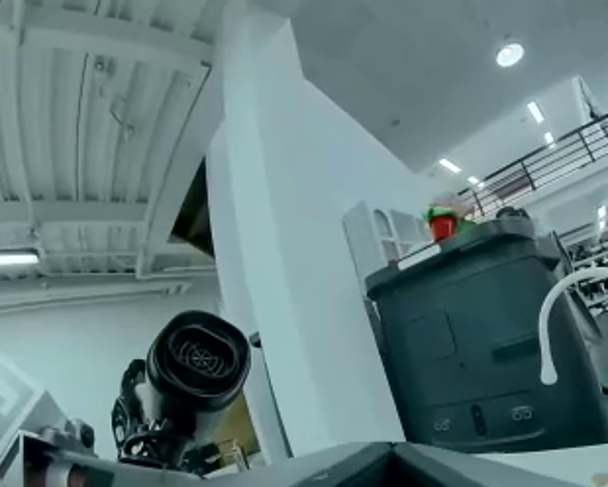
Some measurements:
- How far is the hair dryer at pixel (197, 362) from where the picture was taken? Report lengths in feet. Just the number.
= 0.6
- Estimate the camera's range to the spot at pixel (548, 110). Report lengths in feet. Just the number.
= 14.8
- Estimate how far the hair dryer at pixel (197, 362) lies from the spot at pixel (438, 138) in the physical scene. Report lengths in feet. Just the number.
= 22.6
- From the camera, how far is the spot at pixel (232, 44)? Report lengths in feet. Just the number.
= 4.2
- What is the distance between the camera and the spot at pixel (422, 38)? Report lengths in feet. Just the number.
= 13.6
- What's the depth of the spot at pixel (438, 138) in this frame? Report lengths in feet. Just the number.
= 19.6
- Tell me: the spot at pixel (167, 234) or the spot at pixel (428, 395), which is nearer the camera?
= spot at pixel (428, 395)
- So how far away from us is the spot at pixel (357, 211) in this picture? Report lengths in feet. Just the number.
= 7.8
